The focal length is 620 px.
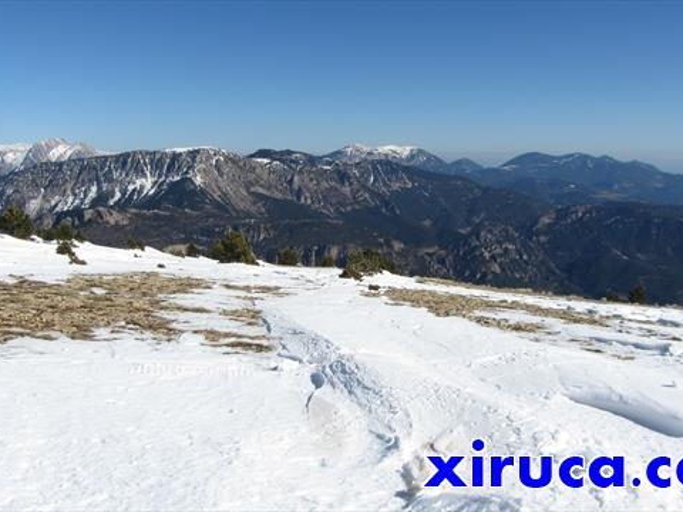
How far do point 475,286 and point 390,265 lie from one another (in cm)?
3337

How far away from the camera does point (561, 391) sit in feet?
39.8

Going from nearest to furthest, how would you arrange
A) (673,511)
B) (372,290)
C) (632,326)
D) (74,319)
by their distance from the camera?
(673,511)
(74,319)
(632,326)
(372,290)

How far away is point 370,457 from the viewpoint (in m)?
9.32

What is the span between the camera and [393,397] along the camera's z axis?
11.3 meters

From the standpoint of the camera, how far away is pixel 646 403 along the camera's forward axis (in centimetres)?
1133

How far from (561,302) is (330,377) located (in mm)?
24772

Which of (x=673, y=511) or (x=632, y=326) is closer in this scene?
(x=673, y=511)

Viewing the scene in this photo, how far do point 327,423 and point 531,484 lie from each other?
380cm

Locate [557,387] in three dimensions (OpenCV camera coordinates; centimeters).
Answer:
(430, 263, 1236)

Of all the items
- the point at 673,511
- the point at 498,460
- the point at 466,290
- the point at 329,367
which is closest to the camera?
the point at 673,511

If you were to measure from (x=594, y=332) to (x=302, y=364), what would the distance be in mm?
12500

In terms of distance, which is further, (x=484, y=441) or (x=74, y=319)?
(x=74, y=319)

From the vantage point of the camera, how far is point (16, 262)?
3115 centimetres

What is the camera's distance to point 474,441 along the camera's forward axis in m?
9.45

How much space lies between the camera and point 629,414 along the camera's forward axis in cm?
1097

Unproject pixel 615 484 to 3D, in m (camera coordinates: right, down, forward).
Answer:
(3.47, 2.90, 7.87)

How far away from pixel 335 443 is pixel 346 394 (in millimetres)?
1915

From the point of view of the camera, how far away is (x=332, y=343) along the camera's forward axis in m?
15.6

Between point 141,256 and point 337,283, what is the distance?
1713 cm

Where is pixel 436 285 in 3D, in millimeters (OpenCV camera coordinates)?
(6311, 1951, 41247)

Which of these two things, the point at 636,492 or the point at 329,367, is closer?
the point at 636,492

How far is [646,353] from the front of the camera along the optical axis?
59.6ft
